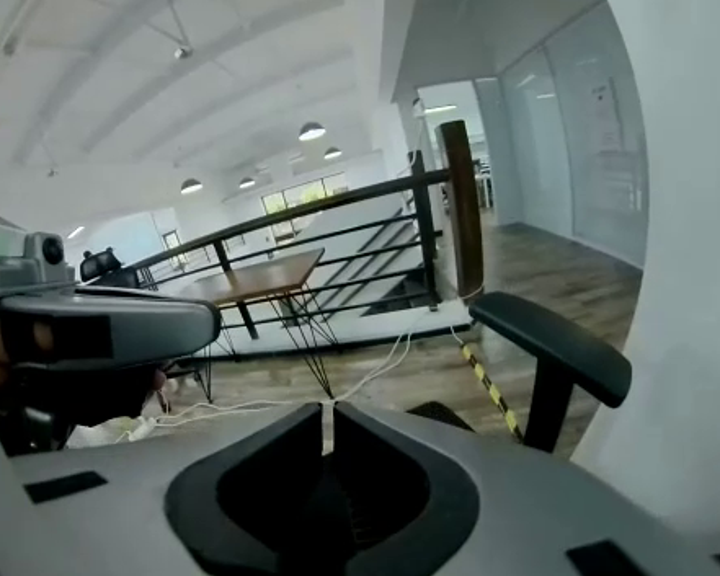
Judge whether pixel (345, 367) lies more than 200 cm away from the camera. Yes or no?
No.
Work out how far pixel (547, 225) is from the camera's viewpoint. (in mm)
Roughly 3065 mm.
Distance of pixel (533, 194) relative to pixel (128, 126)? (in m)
Roughly 7.064 m.
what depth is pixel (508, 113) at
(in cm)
Roughly 305.9 cm.
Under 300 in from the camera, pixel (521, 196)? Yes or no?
Yes.
